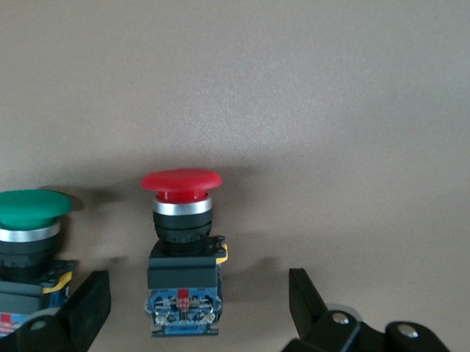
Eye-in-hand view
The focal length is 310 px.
**Looking at the image, how far left or right of the fingertips is the red button at [181, 250] (m)? Use a full sentence.**
The left/right gap between the gripper fingers and the red button at [181, 250] measures 0.008 metres to the left.

**How far back from the lens is the red button at [181, 250] (m)? Use a full sentence.**
From the lens, the red button at [181, 250] is about 0.155 metres away.

**Please tell me how far I should go up or down in the tool frame to center on the red button at [181, 250]. (Unit: m) Use a full sentence.**
Viewed through the wrist-mounted camera, the red button at [181, 250] is displaced vertically from the gripper's boresight by 0.017 metres up.

